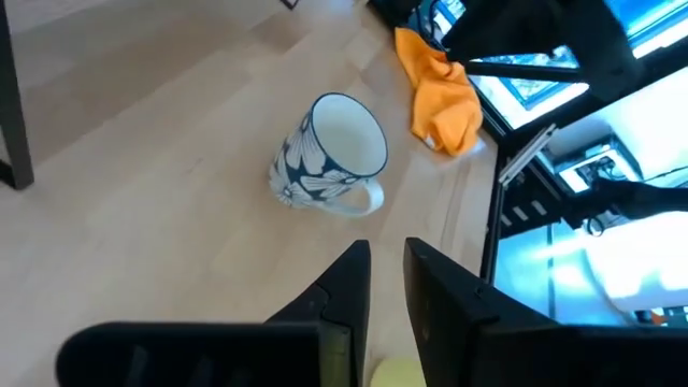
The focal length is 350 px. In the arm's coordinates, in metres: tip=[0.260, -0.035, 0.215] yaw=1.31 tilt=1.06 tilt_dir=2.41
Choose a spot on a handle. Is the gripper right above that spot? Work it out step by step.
Handle: pixel (373, 186)
Where the gripper would land: (172, 341)
Error right in the picture: about 0.107 m
Error up in the picture: about 0.126 m
Picture right, in the arm's axes = (cos(yaw), sin(yaw)) = (cos(1.31), sin(1.31)) = (0.258, 0.966)
Picture up, in the arm's axes = (-sin(yaw), cos(yaw)) = (-0.966, 0.258)
Move = error right * picture right + error up * picture up = 0.107 * (0.258, 0.966) + 0.126 * (-0.966, 0.258) = (-0.094, 0.136) m
Target = tip + move = (0.260, -0.035) + (-0.094, 0.136) = (0.166, 0.101) m
Distance to move = sqrt((-0.094)^2 + 0.136^2) = 0.165 m
Lined up (within 0.02 m)? 0.165 >= 0.02, so no
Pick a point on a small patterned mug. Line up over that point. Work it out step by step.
Small patterned mug: pixel (330, 160)
Where the gripper would land: (172, 341)
Error right in the picture: about 0.059 m
Error up in the picture: about 0.131 m
Picture right, in the arm's axes = (cos(yaw), sin(yaw)) = (cos(1.31), sin(1.31)) = (0.258, 0.966)
Picture up, in the arm's axes = (-sin(yaw), cos(yaw)) = (-0.966, 0.258)
Move = error right * picture right + error up * picture up = 0.059 * (0.258, 0.966) + 0.131 * (-0.966, 0.258) = (-0.111, 0.091) m
Target = tip + move = (0.260, -0.035) + (-0.111, 0.091) = (0.149, 0.056) m
Distance to move = sqrt((-0.111)^2 + 0.091^2) = 0.144 m
Lined up before the move (within 0.02 m)? 0.144 >= 0.02, so no
